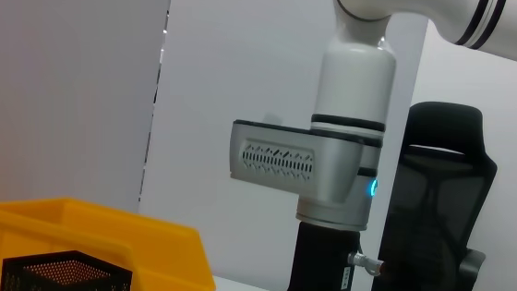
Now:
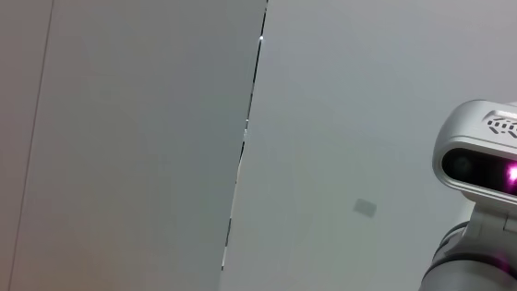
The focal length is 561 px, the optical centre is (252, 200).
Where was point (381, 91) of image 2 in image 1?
[288, 14]
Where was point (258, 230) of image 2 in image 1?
[176, 145]
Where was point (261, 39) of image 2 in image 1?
out of view
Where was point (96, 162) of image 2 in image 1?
[4, 63]
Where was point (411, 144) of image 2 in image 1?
[313, 64]
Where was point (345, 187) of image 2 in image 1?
[255, 104]
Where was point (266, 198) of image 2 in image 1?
[183, 114]
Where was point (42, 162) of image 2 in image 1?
out of view
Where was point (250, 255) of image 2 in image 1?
[168, 168]
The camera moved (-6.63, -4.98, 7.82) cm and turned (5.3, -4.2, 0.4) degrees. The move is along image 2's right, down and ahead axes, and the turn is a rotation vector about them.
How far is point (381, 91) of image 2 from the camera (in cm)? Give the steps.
In image 1: (288, 14)
Lens distortion: small
Corrected for the turn = (288, 14) rotated by (-5.3, 4.2, -0.4) degrees = (327, 69)
Shift in x = 327 - 381 = -54 px
Pixels from centre = 327 - 252 = 75 px
Depth = (focal length * move right - pixels from centre * move ahead) / shift = (561 * (-6.63) - 75 * 7.82) / (-54) = (-3719.43 - 586.5) / (-54) = -4305.93 / (-54) = 79.7 cm
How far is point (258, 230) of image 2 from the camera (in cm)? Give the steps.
In image 1: (176, 145)
Lens distortion: small
Corrected for the turn = (176, 145) rotated by (-5.3, 4.2, -0.4) degrees = (218, 198)
Shift in x = 218 - 258 = -40 px
Pixels from centre = 218 - 252 = -34 px
Depth = (focal length * move right - pixels from centre * move ahead) / shift = (561 * (-6.63) - (-34) * 7.82) / (-40) = (-3719.43 - (-265.88)) / (-40) = -3453.55 / (-40) = 86.3 cm
